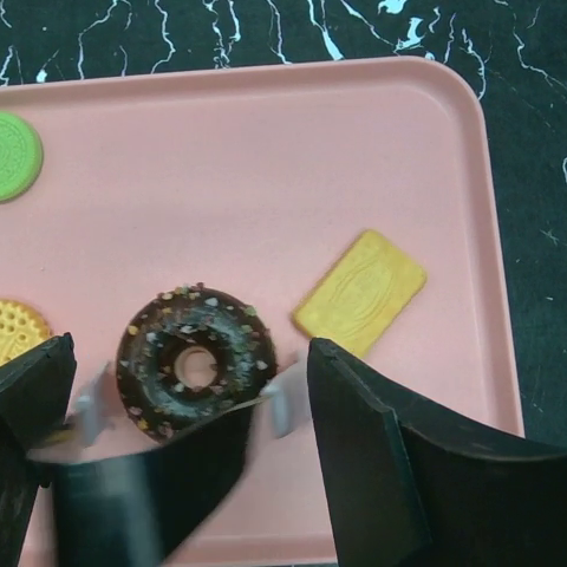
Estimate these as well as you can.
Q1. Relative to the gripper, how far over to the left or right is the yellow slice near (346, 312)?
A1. 6.7 cm to the right

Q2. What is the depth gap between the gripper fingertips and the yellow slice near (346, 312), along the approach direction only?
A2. 5.4 cm

